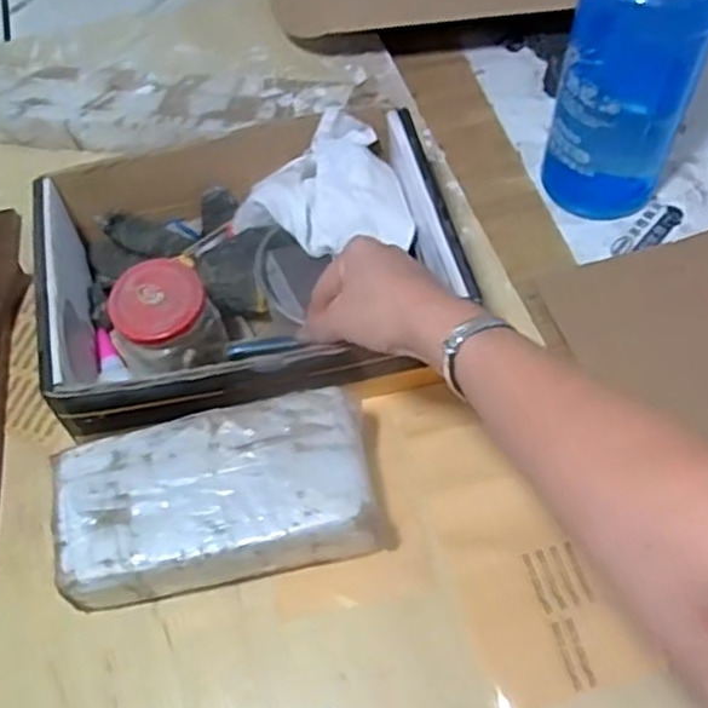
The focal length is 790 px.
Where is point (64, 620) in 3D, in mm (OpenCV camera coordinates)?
(-199, 184, 529)

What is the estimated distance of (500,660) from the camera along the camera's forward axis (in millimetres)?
499

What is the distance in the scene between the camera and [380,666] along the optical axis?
504 millimetres

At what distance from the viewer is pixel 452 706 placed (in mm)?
486

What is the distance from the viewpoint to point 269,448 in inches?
20.81

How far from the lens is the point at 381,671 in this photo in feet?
1.648

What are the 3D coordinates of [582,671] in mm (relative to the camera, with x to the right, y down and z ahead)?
(143, 200, 494)

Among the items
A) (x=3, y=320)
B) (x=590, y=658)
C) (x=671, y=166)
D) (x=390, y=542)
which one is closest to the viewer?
(x=590, y=658)

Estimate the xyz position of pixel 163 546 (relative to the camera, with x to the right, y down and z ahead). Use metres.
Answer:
(-0.121, 0.123, 0.494)

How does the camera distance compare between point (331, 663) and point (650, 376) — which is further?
point (650, 376)

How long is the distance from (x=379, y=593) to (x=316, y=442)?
11.1 cm

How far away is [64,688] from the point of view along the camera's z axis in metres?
0.502

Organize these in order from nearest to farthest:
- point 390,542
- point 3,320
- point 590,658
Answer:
point 590,658 → point 390,542 → point 3,320

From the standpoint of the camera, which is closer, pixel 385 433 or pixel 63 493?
pixel 63 493

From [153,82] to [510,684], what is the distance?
0.628m

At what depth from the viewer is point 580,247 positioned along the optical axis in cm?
71.0

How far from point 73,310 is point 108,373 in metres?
0.059

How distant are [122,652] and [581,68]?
1.791 ft

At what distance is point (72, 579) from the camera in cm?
48.7

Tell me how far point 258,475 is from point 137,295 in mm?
146

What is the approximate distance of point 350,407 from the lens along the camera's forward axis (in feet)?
1.785

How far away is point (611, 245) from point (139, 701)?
529mm

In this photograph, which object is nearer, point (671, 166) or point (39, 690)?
point (39, 690)
